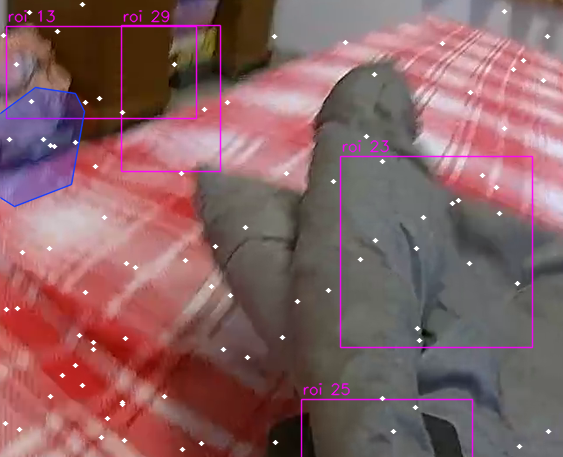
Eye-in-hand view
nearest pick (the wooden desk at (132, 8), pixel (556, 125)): Pixel (556, 125)
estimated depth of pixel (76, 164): 42.9 cm
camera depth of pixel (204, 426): 24.1 cm
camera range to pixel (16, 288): 28.6 cm
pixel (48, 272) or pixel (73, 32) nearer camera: Pixel (48, 272)
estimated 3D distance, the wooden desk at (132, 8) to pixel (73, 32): 20.9 cm
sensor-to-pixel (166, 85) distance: 187.1 cm
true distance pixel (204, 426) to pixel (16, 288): 13.9 cm
